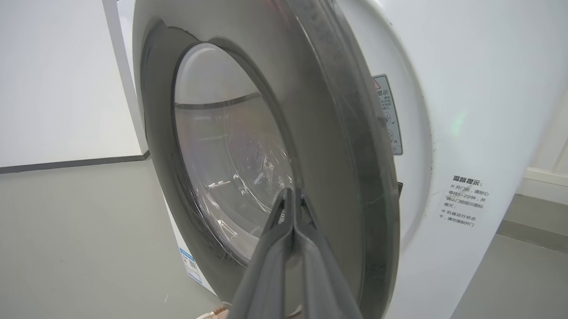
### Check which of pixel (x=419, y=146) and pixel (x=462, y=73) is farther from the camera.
pixel (x=419, y=146)

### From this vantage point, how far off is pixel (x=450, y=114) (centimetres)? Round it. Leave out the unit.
20

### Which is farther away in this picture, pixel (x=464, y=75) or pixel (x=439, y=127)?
pixel (x=439, y=127)

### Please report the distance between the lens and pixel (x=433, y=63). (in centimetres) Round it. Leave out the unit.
20

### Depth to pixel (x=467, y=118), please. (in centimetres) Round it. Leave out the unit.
19

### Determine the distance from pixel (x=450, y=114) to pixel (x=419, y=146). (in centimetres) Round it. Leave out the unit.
4

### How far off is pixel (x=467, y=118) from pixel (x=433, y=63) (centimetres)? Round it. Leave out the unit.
6

